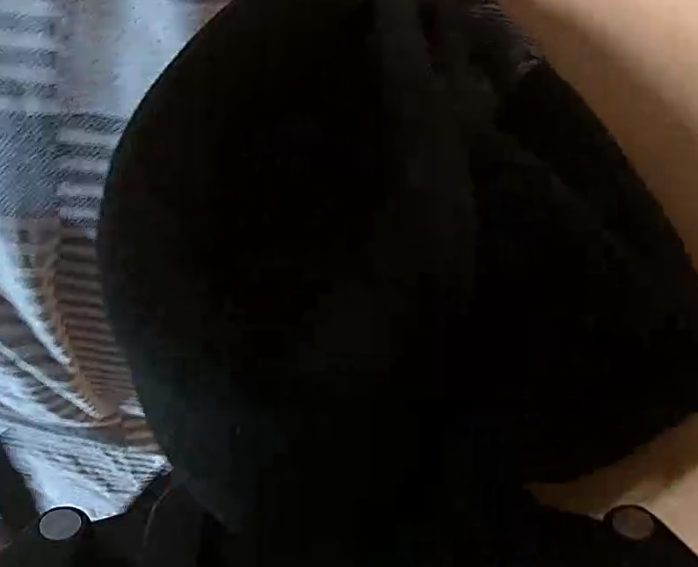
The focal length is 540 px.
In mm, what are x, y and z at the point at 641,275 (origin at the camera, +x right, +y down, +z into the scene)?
(52, -1, 87)

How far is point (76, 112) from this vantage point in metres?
0.188

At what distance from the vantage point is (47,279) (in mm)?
256

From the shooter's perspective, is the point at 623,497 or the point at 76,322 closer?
the point at 623,497

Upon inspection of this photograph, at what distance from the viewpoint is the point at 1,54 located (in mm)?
157

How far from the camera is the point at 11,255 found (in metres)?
0.235

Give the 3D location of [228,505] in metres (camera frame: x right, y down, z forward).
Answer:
(-0.017, 0.031, 0.071)

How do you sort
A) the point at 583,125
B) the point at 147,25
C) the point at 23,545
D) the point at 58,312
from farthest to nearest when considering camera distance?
the point at 58,312 > the point at 147,25 > the point at 583,125 > the point at 23,545

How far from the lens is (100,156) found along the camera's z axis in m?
0.211

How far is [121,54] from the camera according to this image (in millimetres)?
172

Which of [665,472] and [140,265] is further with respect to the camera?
[665,472]

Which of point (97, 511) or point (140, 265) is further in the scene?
point (97, 511)

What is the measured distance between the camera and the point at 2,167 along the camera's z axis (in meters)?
0.196

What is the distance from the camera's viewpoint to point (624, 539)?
0.217 ft

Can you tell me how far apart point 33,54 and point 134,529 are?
6.68 inches

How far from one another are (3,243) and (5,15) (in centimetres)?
12.2

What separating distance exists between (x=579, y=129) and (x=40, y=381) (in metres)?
0.363

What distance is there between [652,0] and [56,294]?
29.5 cm

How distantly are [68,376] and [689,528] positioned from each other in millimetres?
355

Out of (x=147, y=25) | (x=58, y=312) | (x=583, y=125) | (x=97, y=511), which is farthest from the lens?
(x=97, y=511)

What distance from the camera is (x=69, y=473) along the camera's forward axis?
1.813ft

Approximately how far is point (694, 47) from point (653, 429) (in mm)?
76

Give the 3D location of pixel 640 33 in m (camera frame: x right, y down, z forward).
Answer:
(0.061, -0.051, 0.093)
